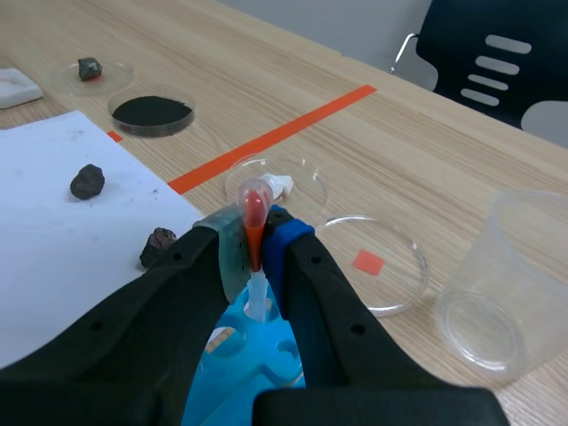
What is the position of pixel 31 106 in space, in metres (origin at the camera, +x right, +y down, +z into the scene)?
(-0.273, -0.110, 0.362)

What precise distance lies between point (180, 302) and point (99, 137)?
0.320m

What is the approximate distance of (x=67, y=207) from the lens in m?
0.272

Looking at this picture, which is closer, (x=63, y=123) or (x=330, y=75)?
(x=63, y=123)

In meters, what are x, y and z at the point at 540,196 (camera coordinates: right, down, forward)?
(0.139, -0.008, 0.190)

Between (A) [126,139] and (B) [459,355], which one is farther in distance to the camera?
(A) [126,139]

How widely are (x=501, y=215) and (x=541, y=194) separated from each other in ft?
0.086

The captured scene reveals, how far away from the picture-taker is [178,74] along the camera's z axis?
44.8 centimetres

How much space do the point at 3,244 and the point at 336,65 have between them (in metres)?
0.459

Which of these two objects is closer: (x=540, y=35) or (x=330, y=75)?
(x=330, y=75)

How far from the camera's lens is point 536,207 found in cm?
19.1

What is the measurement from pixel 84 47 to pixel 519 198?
21.47 inches

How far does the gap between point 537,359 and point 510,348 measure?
0.71 inches

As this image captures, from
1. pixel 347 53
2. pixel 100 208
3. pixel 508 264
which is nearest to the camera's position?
pixel 508 264

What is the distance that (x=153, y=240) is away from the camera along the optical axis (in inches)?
9.27

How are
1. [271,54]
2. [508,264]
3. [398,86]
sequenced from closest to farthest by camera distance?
[508,264] < [398,86] < [271,54]

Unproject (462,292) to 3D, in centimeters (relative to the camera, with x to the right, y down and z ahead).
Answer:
(10.3, 4.8, 20.4)

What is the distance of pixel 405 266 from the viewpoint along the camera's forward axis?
0.267m

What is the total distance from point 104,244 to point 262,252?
0.185 m

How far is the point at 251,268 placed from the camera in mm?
121

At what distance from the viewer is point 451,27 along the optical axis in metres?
0.908

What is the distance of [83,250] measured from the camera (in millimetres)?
245

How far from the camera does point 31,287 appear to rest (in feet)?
0.728
